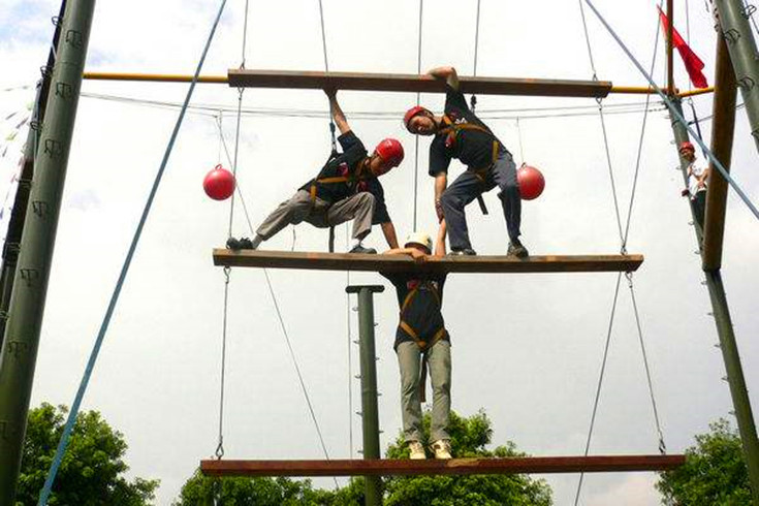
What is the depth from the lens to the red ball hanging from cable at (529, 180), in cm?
789.5
